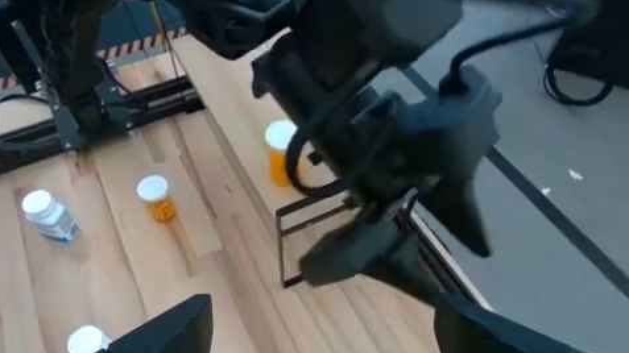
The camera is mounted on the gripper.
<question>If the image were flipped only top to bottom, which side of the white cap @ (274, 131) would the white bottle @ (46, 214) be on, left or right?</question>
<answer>Left</answer>
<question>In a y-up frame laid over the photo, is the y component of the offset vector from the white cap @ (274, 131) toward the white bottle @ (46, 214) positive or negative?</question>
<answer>Negative</answer>
